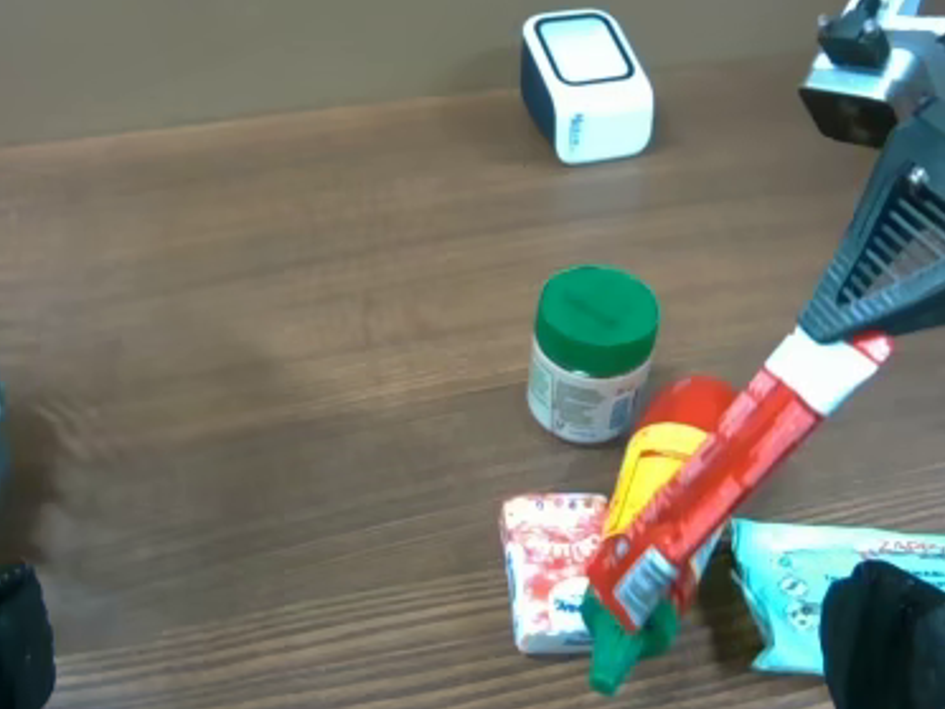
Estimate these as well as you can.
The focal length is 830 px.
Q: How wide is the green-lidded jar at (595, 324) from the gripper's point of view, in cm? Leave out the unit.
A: 6.2
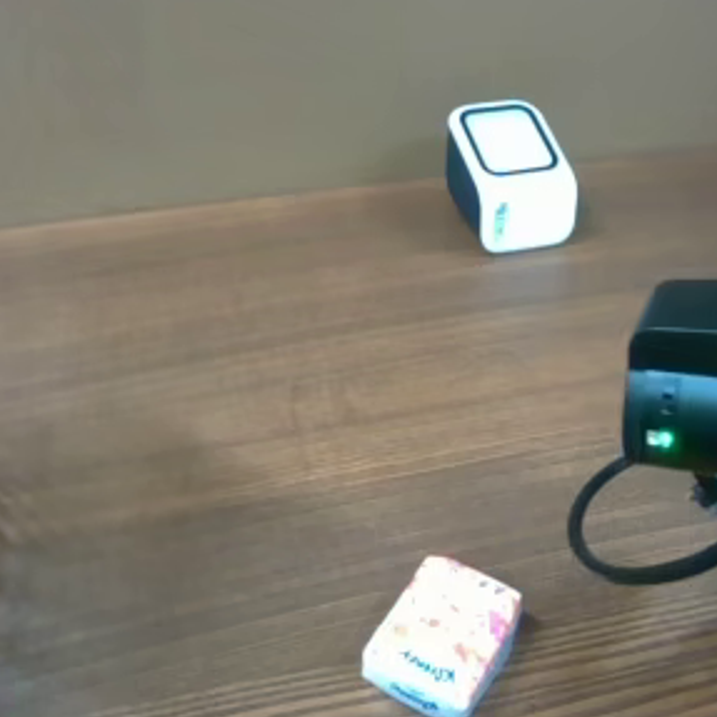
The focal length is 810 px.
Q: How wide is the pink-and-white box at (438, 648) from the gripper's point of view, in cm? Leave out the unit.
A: 6.0
